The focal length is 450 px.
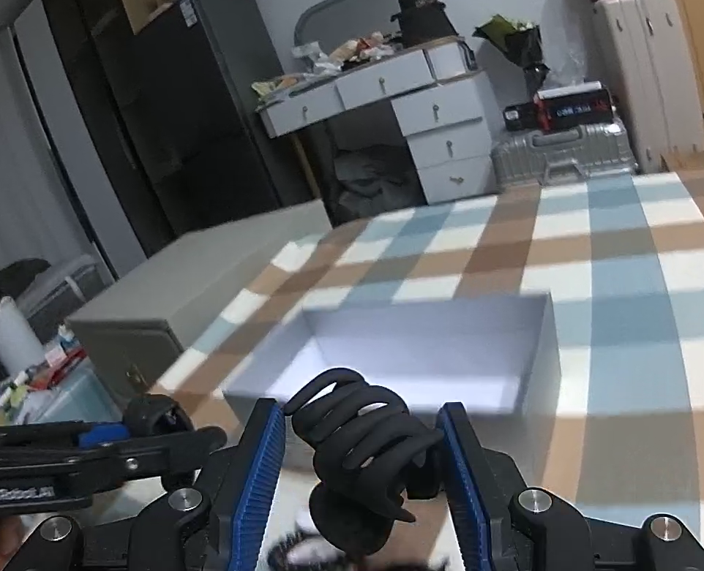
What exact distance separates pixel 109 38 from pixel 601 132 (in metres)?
2.532

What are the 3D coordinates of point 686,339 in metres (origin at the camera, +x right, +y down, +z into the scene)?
(0.217, 0.034, 0.233)

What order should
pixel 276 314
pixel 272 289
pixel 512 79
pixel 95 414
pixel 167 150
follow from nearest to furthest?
pixel 276 314
pixel 272 289
pixel 95 414
pixel 512 79
pixel 167 150

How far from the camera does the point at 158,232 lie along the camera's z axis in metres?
2.711

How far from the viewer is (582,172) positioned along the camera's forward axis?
49.83 inches

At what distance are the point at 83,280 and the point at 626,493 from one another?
1.883 meters

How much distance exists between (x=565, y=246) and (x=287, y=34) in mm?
2228

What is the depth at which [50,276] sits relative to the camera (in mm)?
1733

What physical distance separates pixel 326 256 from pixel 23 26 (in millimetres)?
3371

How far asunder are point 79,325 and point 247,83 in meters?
1.648

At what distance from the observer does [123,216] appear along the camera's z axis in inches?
108.82

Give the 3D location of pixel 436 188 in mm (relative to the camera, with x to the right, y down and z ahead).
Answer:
(344, -398, 1794)

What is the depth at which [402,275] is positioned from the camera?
480 mm

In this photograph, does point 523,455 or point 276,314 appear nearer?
point 523,455

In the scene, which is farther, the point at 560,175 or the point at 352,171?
the point at 352,171

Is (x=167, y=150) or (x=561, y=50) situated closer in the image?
(x=561, y=50)

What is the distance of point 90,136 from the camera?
8.204 feet

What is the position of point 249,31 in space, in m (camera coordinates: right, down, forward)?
(-0.530, -1.312, 2.019)

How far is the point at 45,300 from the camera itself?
56.36 inches

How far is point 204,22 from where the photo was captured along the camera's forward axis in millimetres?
1746

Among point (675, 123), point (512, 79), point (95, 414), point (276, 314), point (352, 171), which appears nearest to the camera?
point (276, 314)

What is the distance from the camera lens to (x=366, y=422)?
0.113m

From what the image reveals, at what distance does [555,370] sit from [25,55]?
3.701 m
